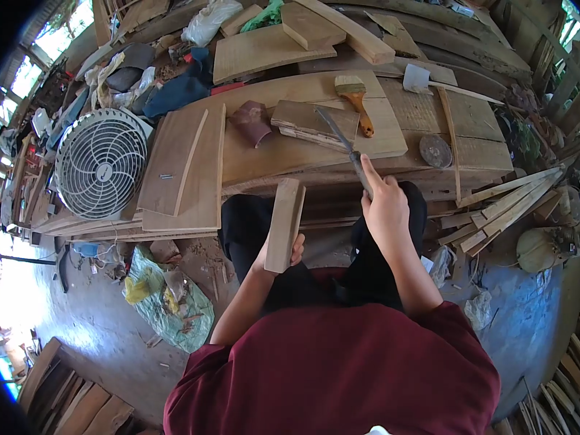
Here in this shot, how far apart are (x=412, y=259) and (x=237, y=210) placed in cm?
39.5

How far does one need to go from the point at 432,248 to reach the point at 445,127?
70.1cm

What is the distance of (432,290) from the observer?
0.325 m

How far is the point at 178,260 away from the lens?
3.769 feet

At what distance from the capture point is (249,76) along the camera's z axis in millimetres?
545

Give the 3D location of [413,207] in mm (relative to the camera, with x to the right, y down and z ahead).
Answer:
(303, -26, 490)

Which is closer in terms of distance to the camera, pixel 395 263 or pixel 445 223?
pixel 395 263

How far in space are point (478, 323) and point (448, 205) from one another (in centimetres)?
76.7

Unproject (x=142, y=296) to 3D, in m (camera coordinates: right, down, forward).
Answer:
(-0.959, 0.488, 1.134)

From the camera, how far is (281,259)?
0.394m

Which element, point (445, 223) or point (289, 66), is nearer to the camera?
point (289, 66)

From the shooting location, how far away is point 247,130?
0.457 m

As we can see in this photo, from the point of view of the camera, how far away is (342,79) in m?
0.466

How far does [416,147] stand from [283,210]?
371mm

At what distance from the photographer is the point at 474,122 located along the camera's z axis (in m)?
0.473

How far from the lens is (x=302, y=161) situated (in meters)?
0.468

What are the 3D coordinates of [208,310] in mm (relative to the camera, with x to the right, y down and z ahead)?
(-445, 491, 1060)

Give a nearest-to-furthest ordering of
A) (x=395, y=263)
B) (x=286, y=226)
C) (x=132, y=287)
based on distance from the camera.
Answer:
(x=395, y=263) < (x=286, y=226) < (x=132, y=287)

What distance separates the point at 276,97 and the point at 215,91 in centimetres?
18.8

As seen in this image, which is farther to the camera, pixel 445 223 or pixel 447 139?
pixel 445 223

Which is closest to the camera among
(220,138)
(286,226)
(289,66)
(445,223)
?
(286,226)

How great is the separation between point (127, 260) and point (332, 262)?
4.362 feet

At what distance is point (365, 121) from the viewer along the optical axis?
447mm
